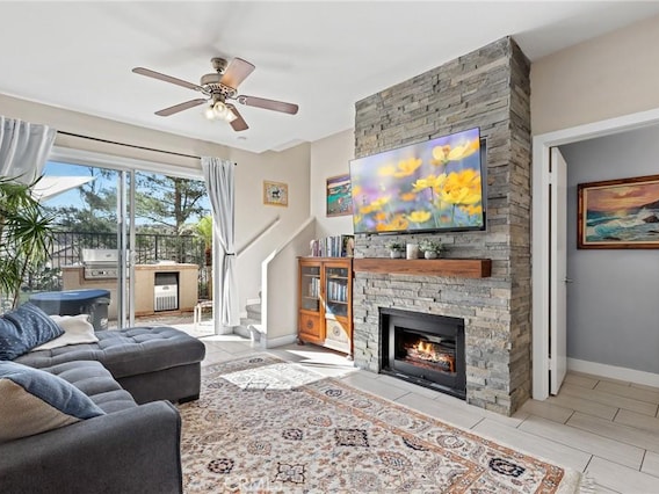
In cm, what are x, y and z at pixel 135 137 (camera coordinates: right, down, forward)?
(-229, -129, 419)

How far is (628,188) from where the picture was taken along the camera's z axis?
3233mm

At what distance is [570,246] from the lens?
140 inches

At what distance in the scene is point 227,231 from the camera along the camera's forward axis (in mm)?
4844

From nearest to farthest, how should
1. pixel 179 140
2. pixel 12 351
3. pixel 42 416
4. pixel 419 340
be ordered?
pixel 42 416
pixel 12 351
pixel 419 340
pixel 179 140

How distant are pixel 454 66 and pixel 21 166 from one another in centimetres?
401

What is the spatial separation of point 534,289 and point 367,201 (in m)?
1.53

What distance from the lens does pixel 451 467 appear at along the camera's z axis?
6.24 feet

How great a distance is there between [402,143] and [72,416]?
2.92 meters

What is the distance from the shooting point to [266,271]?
426cm

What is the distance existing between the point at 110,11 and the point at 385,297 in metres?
2.91

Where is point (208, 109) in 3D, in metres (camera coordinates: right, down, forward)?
(-0.93, -1.06, 2.74)

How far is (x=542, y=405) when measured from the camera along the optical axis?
273cm

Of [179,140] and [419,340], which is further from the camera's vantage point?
[179,140]

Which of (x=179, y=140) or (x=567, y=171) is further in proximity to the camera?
(x=179, y=140)

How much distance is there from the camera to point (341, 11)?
224 centimetres

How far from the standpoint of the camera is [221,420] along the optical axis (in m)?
2.39

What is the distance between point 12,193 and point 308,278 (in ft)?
9.71

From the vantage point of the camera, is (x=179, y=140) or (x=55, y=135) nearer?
(x=55, y=135)

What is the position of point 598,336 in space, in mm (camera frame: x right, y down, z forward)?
(2474, 831, 3387)

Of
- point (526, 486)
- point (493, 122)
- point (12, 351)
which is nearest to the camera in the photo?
point (526, 486)

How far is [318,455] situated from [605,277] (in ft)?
10.0

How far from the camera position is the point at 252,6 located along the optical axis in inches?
85.8
